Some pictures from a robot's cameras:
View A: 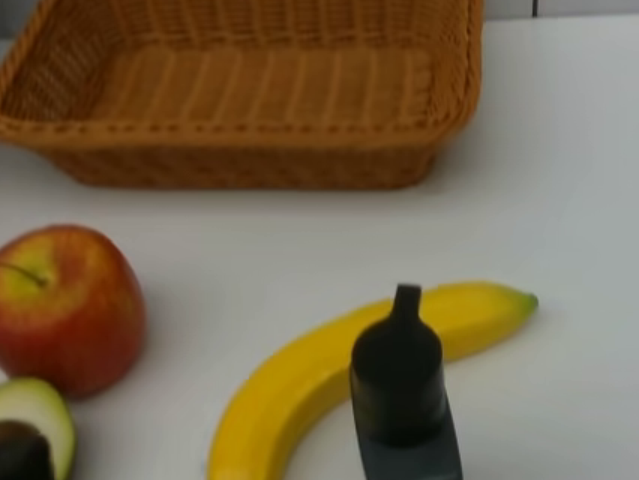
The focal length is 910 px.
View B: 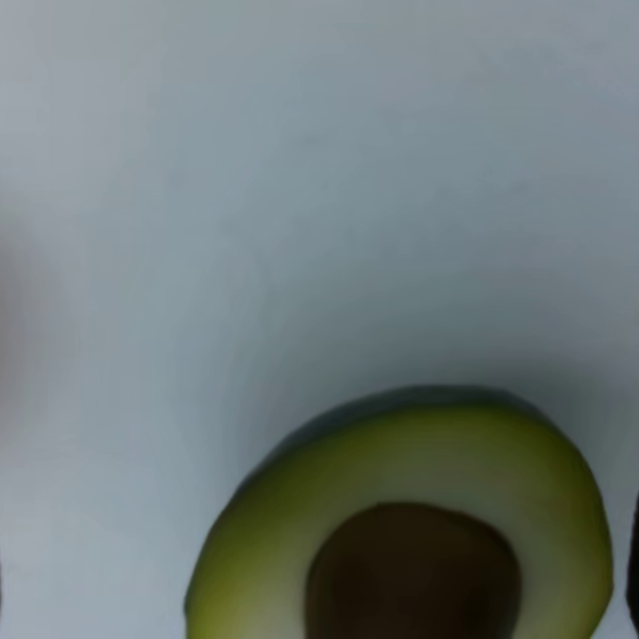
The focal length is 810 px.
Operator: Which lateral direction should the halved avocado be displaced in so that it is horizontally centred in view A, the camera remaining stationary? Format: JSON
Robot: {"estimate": "right"}
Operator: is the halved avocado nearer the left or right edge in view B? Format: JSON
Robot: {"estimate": "right"}
